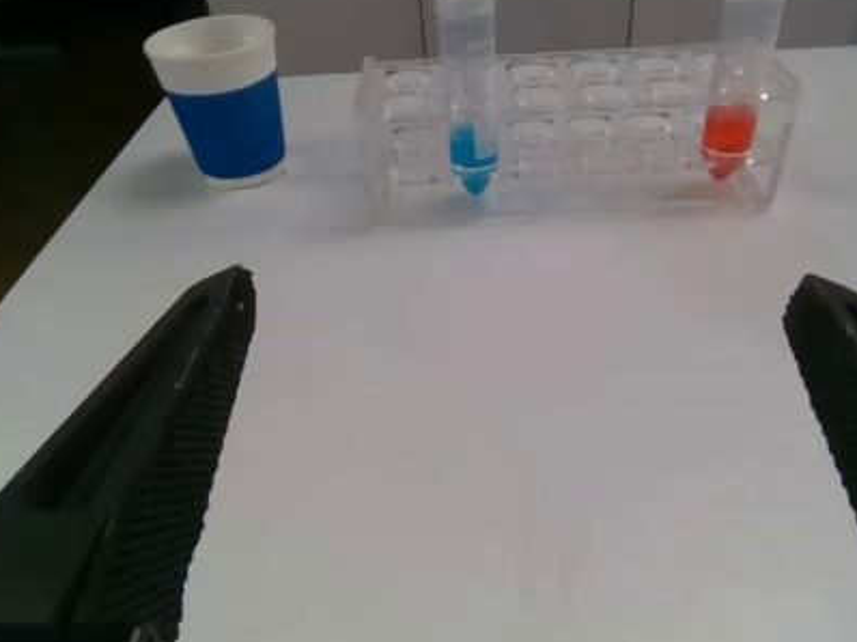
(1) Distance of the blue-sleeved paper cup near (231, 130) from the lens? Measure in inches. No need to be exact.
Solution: Maybe 17 in.
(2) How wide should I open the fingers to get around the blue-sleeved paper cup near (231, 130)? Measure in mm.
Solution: It measures about 63 mm.
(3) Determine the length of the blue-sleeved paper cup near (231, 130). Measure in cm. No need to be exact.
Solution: Probably 11 cm.
